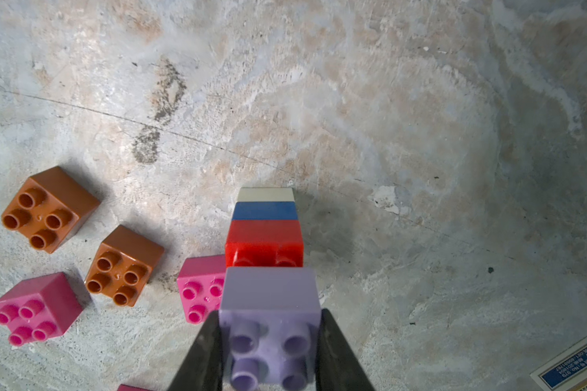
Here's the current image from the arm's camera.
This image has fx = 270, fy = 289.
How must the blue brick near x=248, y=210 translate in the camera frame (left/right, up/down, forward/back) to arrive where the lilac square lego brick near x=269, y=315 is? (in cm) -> Right 1.0 cm; down 2.3 cm; back 5.3 cm
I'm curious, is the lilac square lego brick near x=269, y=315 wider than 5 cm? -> No
